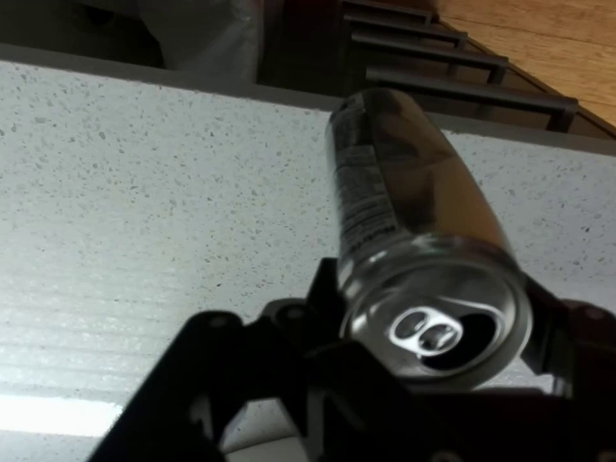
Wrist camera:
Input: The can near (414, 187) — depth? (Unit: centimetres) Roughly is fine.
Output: Approximately 16 cm.
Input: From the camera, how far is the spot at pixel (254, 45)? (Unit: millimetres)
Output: I'd estimate 476 mm.
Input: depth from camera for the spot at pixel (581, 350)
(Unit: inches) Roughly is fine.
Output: Estimated at 4 in.
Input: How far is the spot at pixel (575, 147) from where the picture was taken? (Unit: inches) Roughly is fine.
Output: Maybe 12 in.
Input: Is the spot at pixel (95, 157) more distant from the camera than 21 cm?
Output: Yes
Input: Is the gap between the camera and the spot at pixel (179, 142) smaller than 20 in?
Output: Yes
